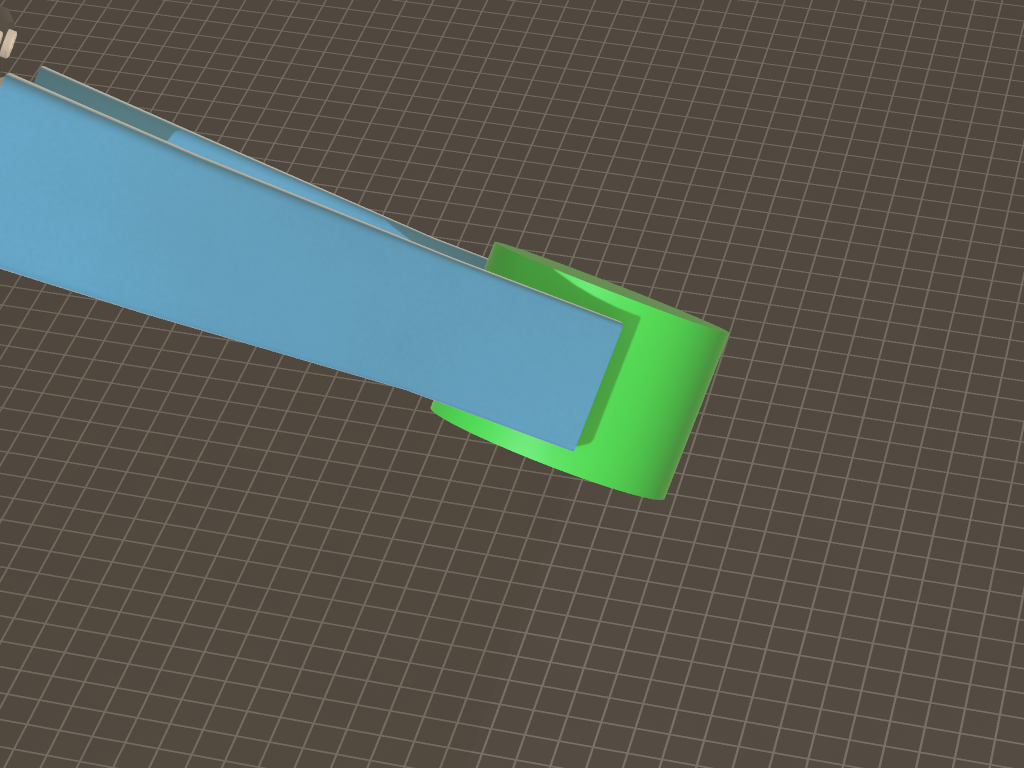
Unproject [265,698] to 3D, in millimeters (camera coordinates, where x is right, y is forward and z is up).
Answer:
(-140, 1749, -178)

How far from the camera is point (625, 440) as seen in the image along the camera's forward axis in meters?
0.504

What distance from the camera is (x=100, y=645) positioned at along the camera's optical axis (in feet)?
5.855

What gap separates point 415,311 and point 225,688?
1.290m

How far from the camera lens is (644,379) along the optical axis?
503 millimetres

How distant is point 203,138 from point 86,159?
8.9 cm

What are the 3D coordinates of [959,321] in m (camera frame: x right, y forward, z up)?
(0.290, 2.000, 0.041)

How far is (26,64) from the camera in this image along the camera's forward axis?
224.7 centimetres

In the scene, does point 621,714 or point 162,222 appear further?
point 621,714

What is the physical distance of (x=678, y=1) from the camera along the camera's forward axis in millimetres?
2296

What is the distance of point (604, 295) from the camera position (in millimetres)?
500

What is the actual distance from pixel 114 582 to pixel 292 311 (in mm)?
1368

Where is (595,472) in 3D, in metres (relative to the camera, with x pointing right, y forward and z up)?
(0.014, 0.503, -0.014)

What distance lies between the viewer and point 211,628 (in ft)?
5.885

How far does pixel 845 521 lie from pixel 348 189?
46.5cm

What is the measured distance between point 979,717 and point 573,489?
11.73 inches

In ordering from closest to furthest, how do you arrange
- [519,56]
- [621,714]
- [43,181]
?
[43,181]
[621,714]
[519,56]

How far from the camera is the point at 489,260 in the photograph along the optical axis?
0.517m

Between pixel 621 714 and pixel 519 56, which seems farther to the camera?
pixel 519 56

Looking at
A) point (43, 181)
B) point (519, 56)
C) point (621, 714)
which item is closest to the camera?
point (43, 181)

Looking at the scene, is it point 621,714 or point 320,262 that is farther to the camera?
point 621,714

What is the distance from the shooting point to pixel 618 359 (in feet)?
1.643
